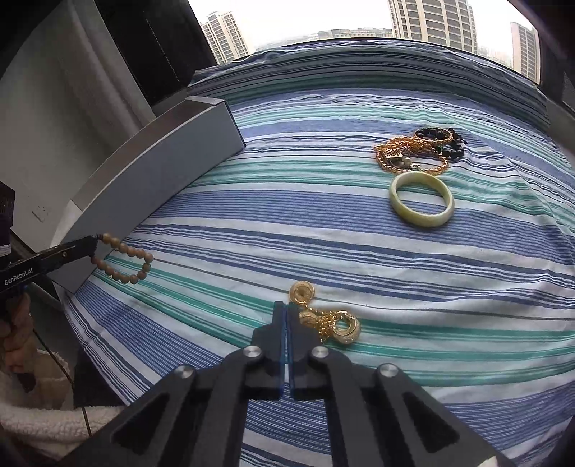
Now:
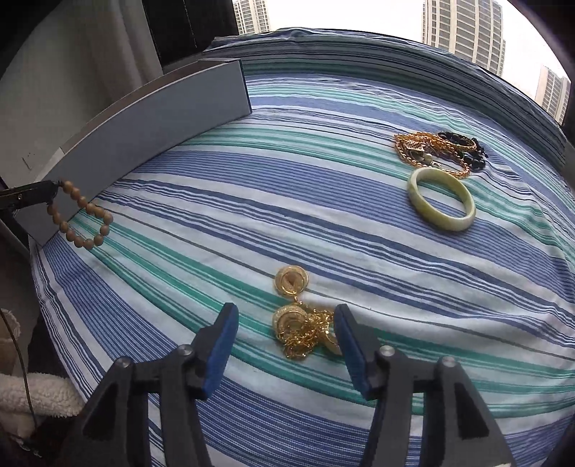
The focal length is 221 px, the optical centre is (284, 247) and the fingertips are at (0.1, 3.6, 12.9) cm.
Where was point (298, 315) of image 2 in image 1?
[310, 319]
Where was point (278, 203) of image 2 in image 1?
[283, 231]
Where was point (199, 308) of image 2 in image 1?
[234, 325]
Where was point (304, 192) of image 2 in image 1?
[303, 218]
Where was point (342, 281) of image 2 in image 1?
[341, 287]
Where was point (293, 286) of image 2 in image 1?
[303, 297]
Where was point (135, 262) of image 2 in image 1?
[172, 297]
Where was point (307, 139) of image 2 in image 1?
[298, 167]
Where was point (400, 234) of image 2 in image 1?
[386, 240]
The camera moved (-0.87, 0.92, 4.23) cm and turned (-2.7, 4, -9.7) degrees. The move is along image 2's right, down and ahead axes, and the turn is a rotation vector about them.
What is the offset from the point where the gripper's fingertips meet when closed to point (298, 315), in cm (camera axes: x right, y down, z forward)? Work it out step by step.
In image 1: (310, 319)
Lens distortion: small
With the camera's turn undone = (310, 319) rotated by (2.7, -4, 9.7) degrees = (283, 309)
Parallax in x = 283 − 298 = -15 px
Pixels from centre = 283 − 284 = -1 px
Depth = (focal length × move right − pixels from centre × move ahead) ÷ parallax = (221 × (-0.87) − (-1) × 4.23) ÷ (-15) = (-192.27 − (-4.23)) ÷ (-15) = -188.04 ÷ (-15) = 12.5 cm
Right of the camera ≈ 0.9 cm
Down from the camera ≈ 4.0 cm
From the fingertips = (right, down, depth) − fingertips = (0.9, 4.0, 12.5) − (0.1, 3.6, 12.9) = (0.8, 0.4, -0.4) cm
Is that point where the fingertips would close? yes
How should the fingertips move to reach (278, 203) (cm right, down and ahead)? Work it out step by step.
In image 1: (283, 231)
Lens distortion: small
With the camera's turn undone = (283, 231) rotated by (2.7, -4, 9.7) degrees = (271, 219)
Parallax in y = 219 − 203 = 16 px
Pixels from centre = 219 − 247 = -28 px
Depth = (focal length × move down − pixels from centre × move ahead) ÷ parallax = (221 × 0.92 − (-28) × 4.23) ÷ 16 = (203.32 − (-118.44)) ÷ 16 = 321.76 ÷ 16 = 20.1 cm
Right of the camera = (x − centre x) × depth ÷ focal length = (278 − 284) × 20.1 ÷ 221 = -0.5 cm
Down from the camera = (y − centre y) × depth ÷ focal length = (203 − 247) × 20.1 ÷ 221 = -4.0 cm
From the fingertips = (right, down, depth) − fingertips = (-0.5, -4.0, 20.1) − (0.1, 3.6, 12.9) = (-0.6, -7.6, 7.2) cm
Is that point where the fingertips would close? no
